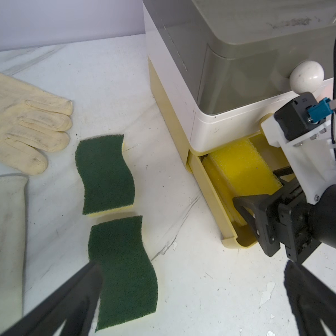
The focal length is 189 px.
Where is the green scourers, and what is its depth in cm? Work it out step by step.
Location: (105, 174)
Edge pixels: (99, 136), (109, 210)
Apparent size = sqrt((109 - 99)^2 + (210 - 136)^2) = 75 px
Physical size: about 11.2 cm
Distance from the camera = focal length * physical size / apparent size = 189 * 11.2 / 75 = 28.2 cm
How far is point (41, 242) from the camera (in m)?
0.26
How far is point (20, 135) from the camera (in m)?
0.30
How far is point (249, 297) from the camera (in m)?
0.26
